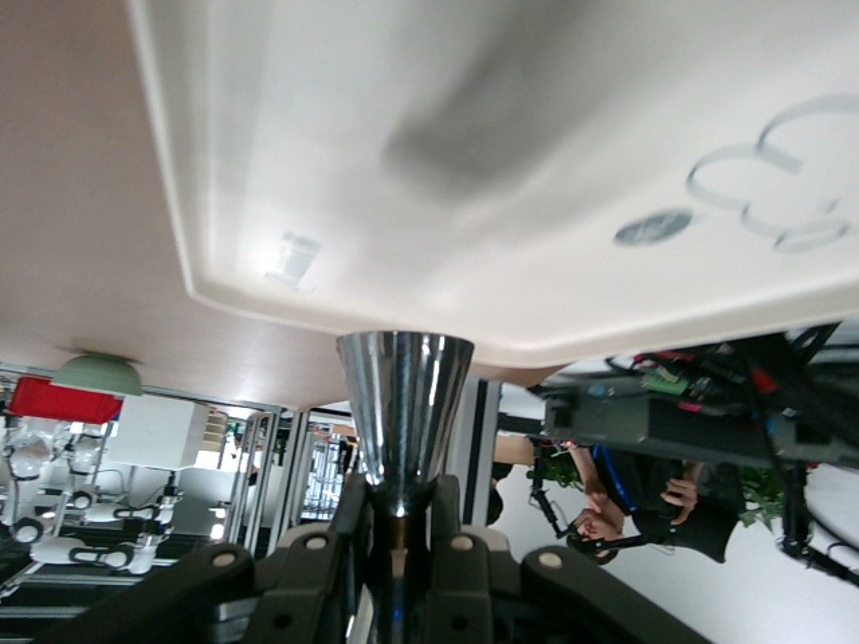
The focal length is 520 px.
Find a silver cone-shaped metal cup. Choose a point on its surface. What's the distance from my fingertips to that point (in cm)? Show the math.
Where the fingertips would meet: at (401, 524), depth ≈ 16.4 cm
Silver cone-shaped metal cup: at (404, 374), depth ≈ 13.9 cm
Forward = object depth − fingertip depth = 13.9 − 16.4 = -2.5 cm
Right of the fingertips ≈ 0.3 cm
Down from the fingertips ≈ -5.0 cm
Distance = √(forward² + right² + down²) = √((-2.5)² + 0.3² + (-5.0)²) = 5.6 cm
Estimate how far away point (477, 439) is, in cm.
46.5
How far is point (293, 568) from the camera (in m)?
0.107
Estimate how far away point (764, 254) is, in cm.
17.0
